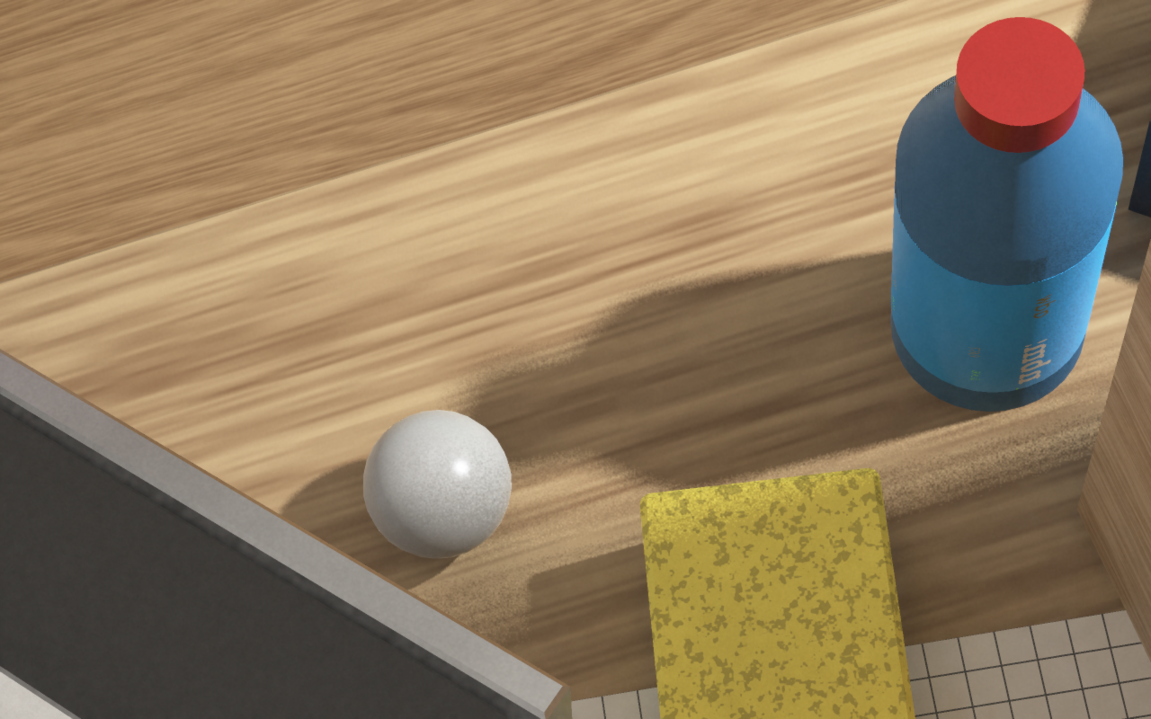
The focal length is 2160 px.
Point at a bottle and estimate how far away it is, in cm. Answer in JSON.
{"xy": [1002, 219], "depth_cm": 53.5}
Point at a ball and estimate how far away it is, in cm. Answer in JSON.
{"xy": [437, 483], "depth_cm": 60.2}
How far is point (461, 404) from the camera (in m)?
0.656
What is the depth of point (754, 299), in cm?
65.8
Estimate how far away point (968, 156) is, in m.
0.530
